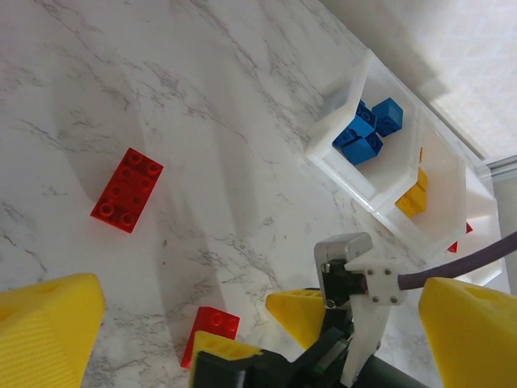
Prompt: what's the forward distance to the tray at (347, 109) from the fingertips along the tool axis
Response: 291 millimetres

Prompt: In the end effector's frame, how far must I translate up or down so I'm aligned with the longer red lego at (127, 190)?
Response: Down 45 millimetres

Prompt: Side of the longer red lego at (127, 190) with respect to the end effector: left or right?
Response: Left

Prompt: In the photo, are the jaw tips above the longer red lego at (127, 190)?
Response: No

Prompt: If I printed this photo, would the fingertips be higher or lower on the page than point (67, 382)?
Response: Higher

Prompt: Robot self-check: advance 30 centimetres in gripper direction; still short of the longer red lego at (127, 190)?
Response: No

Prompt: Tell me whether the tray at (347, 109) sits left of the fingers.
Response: No

